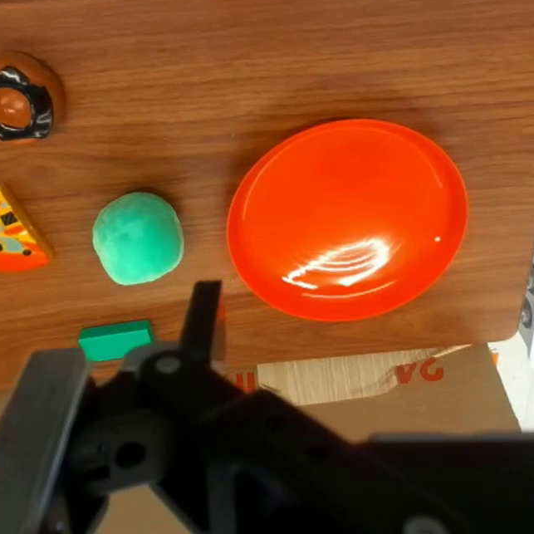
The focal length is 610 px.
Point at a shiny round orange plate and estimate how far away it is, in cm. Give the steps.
Location: (350, 194)
Opposite edges: (227, 220), (467, 220)
Size in pixels = 467 - 227 = 240 px
Real size ~ 18.4 cm
Distance from the camera = focal length * real size / size in pixels = 610 * 18.4 / 240 = 46.8 cm
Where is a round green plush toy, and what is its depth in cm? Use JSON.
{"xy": [139, 237], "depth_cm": 41.0}
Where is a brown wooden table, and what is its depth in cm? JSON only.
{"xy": [150, 60], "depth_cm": 39.6}
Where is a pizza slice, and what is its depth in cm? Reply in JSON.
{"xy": [7, 236], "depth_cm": 44.7}
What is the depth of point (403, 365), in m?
0.575
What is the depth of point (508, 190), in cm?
47.6
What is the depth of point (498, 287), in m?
0.533
